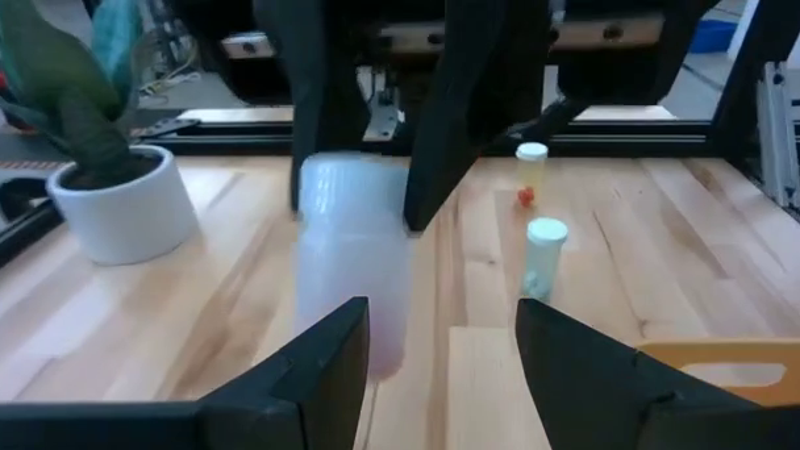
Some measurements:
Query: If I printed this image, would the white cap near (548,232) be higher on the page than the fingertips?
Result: Yes.
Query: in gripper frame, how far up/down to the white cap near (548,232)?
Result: The up/down offset of the white cap near (548,232) from the tool axis, in the gripper's frame, is 3.7cm down.
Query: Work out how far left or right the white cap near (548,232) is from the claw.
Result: The side offset from the fingertips to the white cap near (548,232) works out to 8.5cm right.
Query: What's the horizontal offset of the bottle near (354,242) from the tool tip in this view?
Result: For the fingers to line up with the bottle near (354,242), the hand should shift 2.4cm left.
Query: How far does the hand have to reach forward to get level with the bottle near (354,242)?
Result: The approach-axis offset between the TCP and the bottle near (354,242) is 0.9cm.
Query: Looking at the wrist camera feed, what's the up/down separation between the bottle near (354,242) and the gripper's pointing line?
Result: In the gripper frame, the vertical correction needed to align with the bottle near (354,242) is 1.6cm up.
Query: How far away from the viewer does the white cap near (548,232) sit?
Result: Seen from the camera, the white cap near (548,232) lies at a depth of 28.8cm.
